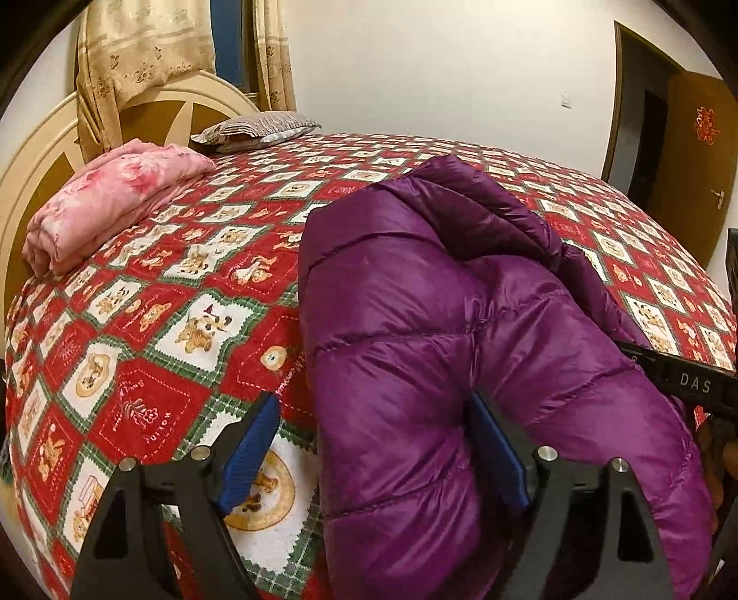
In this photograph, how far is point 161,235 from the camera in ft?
1.213

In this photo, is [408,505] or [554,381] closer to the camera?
[408,505]

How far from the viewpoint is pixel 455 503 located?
0.236 feet

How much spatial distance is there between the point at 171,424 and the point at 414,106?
7.337 ft

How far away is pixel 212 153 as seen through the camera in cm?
102.6

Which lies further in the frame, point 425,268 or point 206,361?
point 206,361

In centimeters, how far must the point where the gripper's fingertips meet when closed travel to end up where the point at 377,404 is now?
4.0

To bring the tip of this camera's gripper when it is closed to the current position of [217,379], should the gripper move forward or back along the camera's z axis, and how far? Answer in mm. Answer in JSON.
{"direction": "forward", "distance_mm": 36}

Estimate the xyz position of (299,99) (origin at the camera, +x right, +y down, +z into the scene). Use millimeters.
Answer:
(-562, -1695, 1666)

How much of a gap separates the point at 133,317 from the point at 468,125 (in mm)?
2214

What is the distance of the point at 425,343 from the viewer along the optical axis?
0.346ft

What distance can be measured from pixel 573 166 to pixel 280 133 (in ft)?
6.919

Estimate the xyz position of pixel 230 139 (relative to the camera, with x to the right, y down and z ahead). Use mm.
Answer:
(-612, -776, 943)

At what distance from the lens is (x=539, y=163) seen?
2.978 feet

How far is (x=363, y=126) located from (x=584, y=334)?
224.2cm

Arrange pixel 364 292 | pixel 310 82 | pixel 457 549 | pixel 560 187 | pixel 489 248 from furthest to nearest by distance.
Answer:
pixel 310 82 → pixel 560 187 → pixel 489 248 → pixel 364 292 → pixel 457 549

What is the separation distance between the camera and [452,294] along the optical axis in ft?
0.408

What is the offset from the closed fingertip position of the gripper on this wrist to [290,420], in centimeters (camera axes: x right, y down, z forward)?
(-4.6, 2.3, 1.9)

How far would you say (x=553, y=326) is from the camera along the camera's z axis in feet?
0.366

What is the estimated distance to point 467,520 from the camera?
68mm

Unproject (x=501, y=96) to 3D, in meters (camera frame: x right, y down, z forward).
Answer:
(0.933, -1.598, 1.420)

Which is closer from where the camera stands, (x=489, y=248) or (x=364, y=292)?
(x=364, y=292)

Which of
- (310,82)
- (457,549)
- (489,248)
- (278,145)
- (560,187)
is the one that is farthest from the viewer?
(310,82)

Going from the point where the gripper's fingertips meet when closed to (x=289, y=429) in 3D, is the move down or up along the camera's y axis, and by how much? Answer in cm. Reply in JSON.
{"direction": "down", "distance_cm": 2.7}

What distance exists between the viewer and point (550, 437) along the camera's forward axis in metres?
0.080

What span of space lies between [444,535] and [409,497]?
0.017 m

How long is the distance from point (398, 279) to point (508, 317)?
0.178 feet
